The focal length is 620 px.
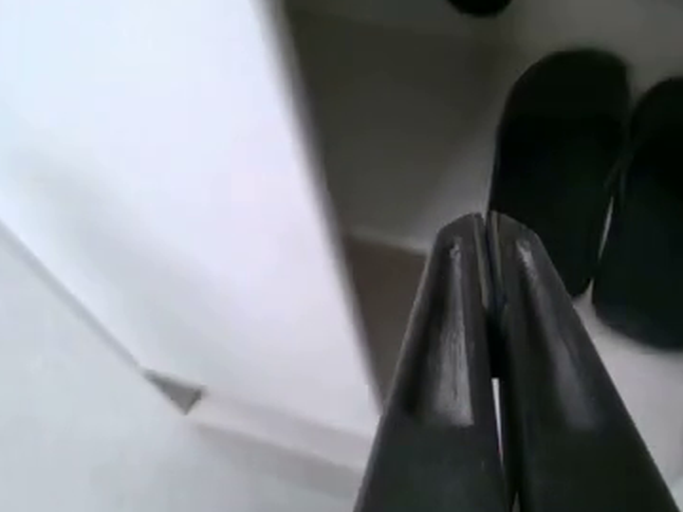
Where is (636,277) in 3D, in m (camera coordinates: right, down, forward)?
(0.218, 0.016, 0.431)

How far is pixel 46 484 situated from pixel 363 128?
66.2 centimetres

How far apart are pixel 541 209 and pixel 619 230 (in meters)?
0.063

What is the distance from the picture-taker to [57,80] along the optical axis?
34.8 cm

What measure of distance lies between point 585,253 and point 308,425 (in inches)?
19.54

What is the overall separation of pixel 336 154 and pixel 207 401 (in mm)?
478

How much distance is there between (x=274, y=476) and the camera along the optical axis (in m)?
0.820

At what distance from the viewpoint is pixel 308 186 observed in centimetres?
34.2

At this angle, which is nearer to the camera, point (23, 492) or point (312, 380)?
point (312, 380)

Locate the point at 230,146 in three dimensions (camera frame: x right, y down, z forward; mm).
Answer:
(-57, -57, 339)

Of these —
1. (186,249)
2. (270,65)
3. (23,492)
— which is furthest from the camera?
(23,492)

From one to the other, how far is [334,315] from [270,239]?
86 mm

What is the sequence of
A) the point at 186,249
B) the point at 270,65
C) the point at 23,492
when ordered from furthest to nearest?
the point at 23,492 > the point at 186,249 > the point at 270,65

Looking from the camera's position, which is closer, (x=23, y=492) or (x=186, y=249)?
(x=186, y=249)

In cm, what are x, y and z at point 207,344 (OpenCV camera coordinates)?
(-12.2, 8.3, 60.2)

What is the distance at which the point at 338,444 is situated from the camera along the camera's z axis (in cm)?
80.7

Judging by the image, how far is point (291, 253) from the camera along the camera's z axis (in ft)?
1.332

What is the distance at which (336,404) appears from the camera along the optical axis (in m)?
0.617

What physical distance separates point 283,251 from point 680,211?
0.299 metres

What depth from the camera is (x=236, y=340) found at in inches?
22.33

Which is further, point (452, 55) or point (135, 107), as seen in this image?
point (452, 55)

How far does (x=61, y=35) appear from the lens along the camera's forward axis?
31.8 cm

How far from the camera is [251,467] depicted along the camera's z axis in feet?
2.730
